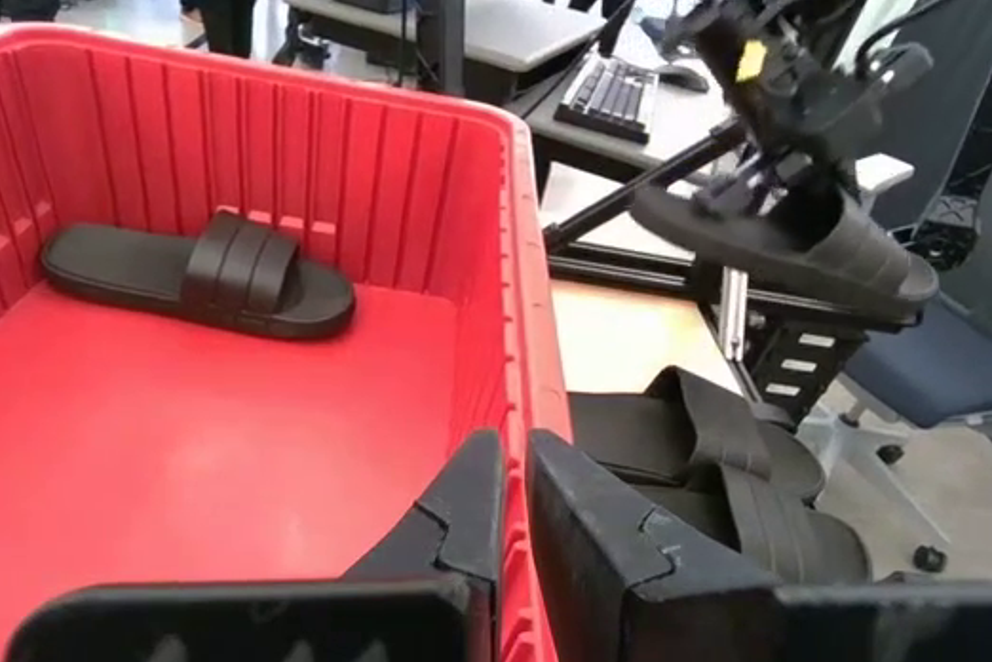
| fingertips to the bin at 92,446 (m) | 0.424 |
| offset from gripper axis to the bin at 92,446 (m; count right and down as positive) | [-0.270, 0.162] |
